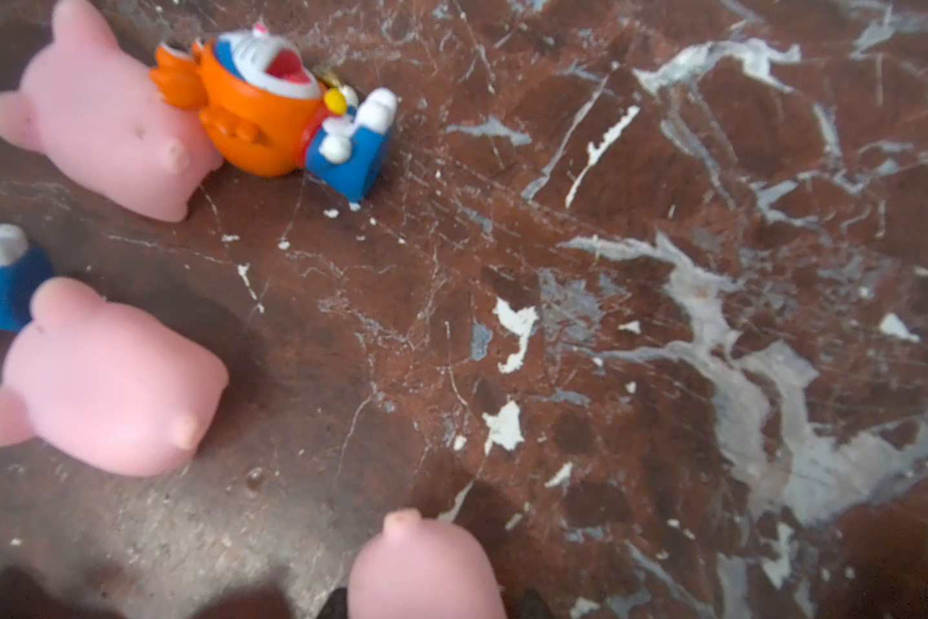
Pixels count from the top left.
- The gripper is over the orange figurine seen at (278, 123) and must go to the pink figurine seen at (110, 385). Which way across the image should it move, left or right?
- left
- With y measured upward from the image's bottom edge, is the y of the pink figurine seen at (110, 385) greater than the y of the pink pig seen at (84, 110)?
- no
- Numbering them 1 and 2 from the left in this photo, which gets number 1, the orange figurine seen at (278, 123) or the pink figurine seen at (110, 385)?
- the pink figurine
- Turn this picture through a half turn: is the pink pig then on the left or right of it?
- right
- If the pink pig were slid straight up to the top edge of the photo, would it still be in the right half?
- no
